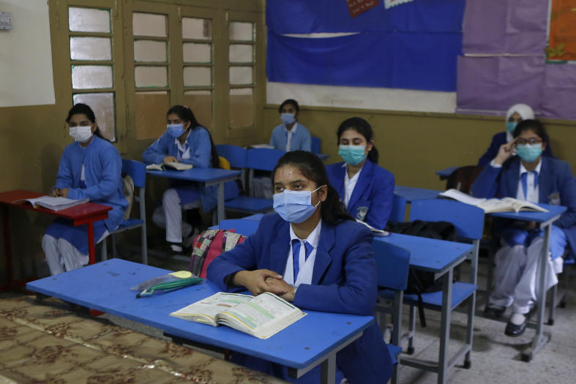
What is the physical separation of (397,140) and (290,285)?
163 inches

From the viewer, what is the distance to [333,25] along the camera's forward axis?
635 centimetres

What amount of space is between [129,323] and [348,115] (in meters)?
3.39

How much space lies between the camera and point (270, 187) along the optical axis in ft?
17.6

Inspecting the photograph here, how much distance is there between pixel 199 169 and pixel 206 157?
6.9 inches

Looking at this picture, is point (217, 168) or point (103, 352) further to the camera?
point (217, 168)

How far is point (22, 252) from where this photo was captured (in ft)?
15.4

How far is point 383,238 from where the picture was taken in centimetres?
306

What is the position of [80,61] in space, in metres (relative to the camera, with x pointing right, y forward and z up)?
(-1.58, 4.93, 0.99)

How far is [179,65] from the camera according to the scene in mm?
5819

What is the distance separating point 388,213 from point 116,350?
2.06 m

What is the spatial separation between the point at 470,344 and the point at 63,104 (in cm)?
338

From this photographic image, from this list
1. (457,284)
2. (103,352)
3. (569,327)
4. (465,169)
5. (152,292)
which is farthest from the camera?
(465,169)

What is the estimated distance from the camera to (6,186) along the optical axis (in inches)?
179

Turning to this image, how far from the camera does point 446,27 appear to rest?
18.6ft

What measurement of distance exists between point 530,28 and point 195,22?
295 cm

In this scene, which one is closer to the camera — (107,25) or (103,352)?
(103,352)

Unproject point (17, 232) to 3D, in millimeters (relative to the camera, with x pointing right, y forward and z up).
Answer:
(-1954, 4668, -291)

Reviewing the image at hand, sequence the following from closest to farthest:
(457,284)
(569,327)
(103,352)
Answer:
(103,352), (457,284), (569,327)

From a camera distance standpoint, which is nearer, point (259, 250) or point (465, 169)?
point (259, 250)

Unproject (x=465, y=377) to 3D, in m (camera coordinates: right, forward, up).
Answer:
(0.92, 3.27, -0.96)

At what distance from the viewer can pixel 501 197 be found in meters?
4.13

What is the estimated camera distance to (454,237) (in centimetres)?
333
